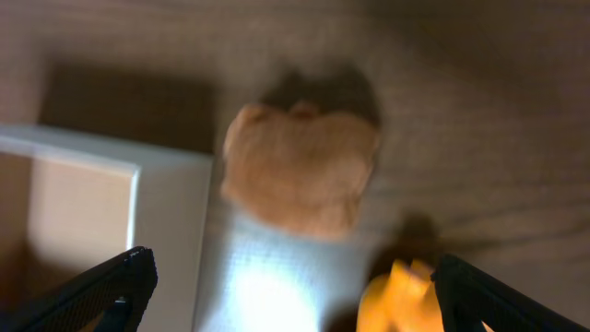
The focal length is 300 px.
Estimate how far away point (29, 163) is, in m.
0.288
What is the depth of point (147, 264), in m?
0.094
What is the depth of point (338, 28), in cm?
24.0
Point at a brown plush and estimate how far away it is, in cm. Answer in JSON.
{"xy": [298, 151], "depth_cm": 19.1}
